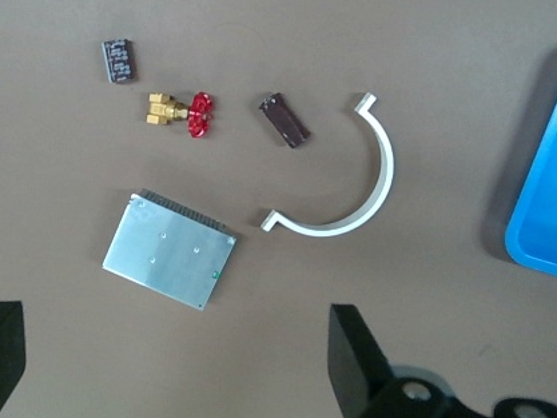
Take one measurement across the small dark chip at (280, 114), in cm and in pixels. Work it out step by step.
Real size ≈ 6.6 cm
Edges: (268, 98), (303, 144)
Apparent size = √((303 − 268)² + (144 − 98)²) = 58 px
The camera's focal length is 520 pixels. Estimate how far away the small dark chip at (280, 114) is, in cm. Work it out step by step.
Depth = focal length × real size ÷ apparent size = 520 × 6.6 ÷ 58 = 59.2 cm
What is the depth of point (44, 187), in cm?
63.3
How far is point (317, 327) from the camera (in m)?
0.642
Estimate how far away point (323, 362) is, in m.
0.648
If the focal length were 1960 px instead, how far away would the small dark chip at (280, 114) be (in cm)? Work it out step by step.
Depth = focal length × real size ÷ apparent size = 1960 × 6.6 ÷ 58 = 223.0 cm
